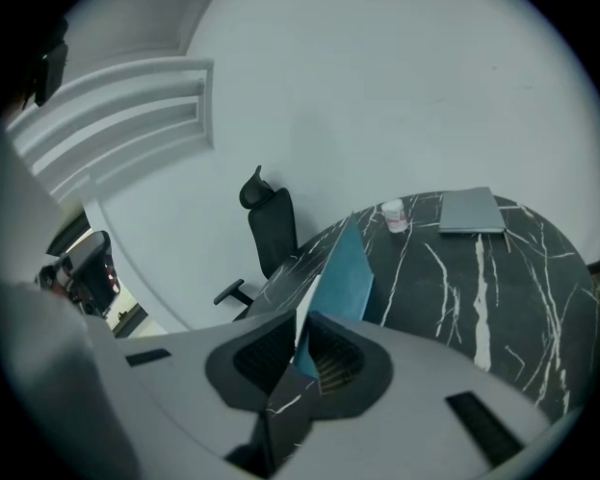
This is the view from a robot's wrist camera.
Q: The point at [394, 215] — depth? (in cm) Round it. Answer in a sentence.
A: The estimated depth of the point at [394, 215] from the camera is 33 centimetres.
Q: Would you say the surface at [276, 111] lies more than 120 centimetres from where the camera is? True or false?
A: false
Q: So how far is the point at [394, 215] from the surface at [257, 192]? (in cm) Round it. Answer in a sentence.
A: The distance of the point at [394, 215] from the surface at [257, 192] is about 72 centimetres.
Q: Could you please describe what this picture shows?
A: A gripper holds a flat blue object near a black table with white veins, on which sit a small white container and a grey, flat rectangular object, with a black office chair and a pale wall behind.
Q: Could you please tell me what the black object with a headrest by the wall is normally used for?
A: It is an office chair, which is normally used for sitting on, often while working at a desk or table.
